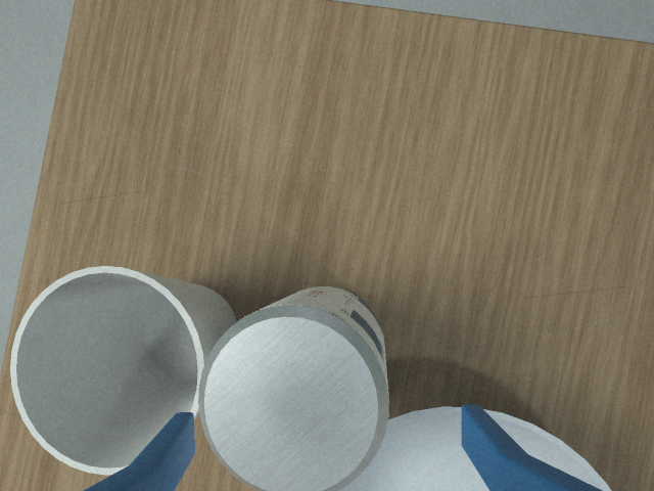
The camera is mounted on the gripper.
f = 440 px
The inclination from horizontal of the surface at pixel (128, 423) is 81 deg.
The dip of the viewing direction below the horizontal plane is 83 deg.
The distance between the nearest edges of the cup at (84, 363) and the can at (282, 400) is 0.5 centimetres.
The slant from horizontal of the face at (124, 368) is 81 deg.
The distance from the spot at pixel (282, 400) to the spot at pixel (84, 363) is 13.4 centimetres.
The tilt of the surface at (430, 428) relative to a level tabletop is 47 deg.
